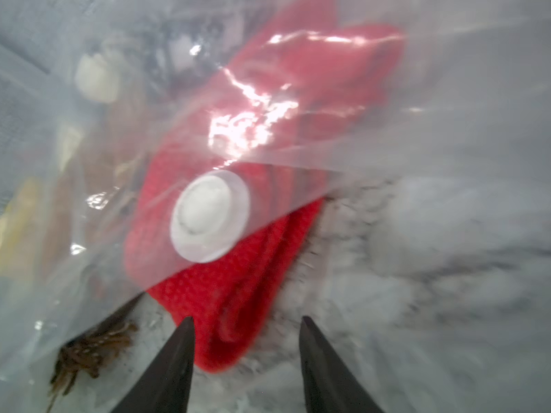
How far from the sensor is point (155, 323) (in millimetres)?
185

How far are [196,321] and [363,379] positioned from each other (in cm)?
8.4

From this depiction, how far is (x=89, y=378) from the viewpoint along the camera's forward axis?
202 millimetres

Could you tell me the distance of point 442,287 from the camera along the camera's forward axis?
0.353ft

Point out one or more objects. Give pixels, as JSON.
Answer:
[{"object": "small round white valve cap", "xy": [209, 215]}]

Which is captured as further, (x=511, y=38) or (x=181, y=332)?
(x=511, y=38)

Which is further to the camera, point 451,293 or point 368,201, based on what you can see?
point 368,201

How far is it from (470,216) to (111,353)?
0.915ft

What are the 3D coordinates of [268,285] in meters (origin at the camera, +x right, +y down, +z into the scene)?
(-0.005, 0.042, 0.134)

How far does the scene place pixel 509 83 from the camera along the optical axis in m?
0.12

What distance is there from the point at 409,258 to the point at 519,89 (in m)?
0.09

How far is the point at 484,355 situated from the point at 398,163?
8.2 cm

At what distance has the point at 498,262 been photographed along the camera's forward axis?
102 millimetres

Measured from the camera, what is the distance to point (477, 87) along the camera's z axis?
0.13 metres

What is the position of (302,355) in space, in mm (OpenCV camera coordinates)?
(10, 54, 93)

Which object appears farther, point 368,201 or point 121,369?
point 121,369

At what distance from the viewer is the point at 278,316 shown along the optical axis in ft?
0.45

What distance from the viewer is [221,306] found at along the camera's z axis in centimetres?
12.1
